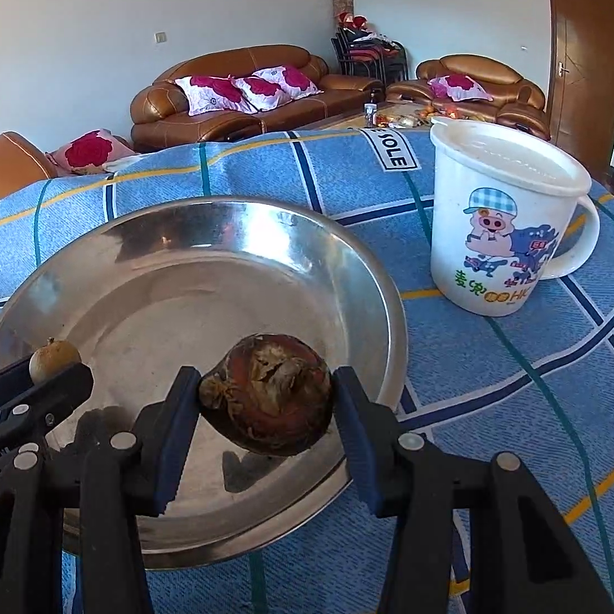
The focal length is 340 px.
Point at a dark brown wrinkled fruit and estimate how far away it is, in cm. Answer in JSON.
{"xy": [269, 402], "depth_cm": 10.0}
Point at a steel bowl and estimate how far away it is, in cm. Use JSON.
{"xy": [344, 260], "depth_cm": 18.7}
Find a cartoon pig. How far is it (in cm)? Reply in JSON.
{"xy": [501, 221], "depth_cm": 13.4}
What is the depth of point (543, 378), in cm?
13.2
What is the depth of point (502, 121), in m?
2.050
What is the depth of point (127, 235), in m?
0.237
